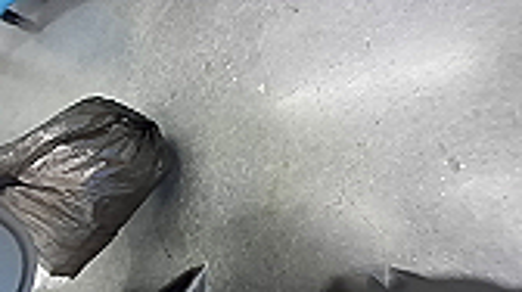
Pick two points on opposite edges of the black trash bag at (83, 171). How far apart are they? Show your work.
True size ≈ 21.8 cm
Endpoints: (49, 122), (119, 224)
Size in the image = √((119 - 49)² + (224 - 122)²) = 124 px
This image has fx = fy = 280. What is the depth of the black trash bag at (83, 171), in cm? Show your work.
Distance = focal length · true size / size in the image = 280 · 21.8 / 124 = 49.2 cm
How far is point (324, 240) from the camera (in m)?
0.470
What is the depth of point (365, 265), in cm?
43.4
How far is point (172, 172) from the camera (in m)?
0.679
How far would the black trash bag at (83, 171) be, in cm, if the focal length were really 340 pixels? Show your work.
Distance = focal length · true size / size in the image = 340 · 21.8 / 124 = 59.8 cm
